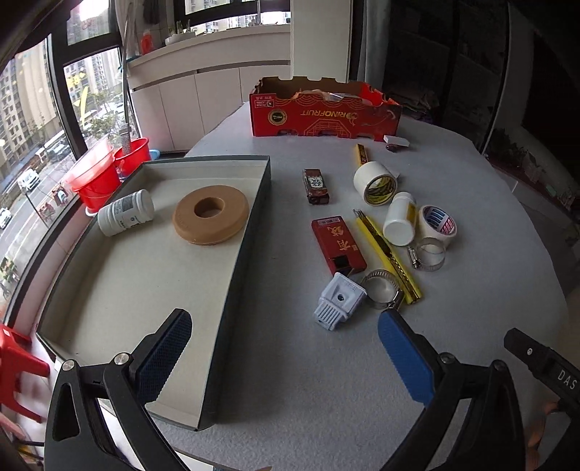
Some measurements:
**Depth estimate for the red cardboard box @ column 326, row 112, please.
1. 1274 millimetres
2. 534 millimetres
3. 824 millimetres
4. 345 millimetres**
4

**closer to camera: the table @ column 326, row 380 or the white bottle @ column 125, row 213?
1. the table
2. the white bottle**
1

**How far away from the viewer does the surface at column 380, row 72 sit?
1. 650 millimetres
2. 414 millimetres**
1

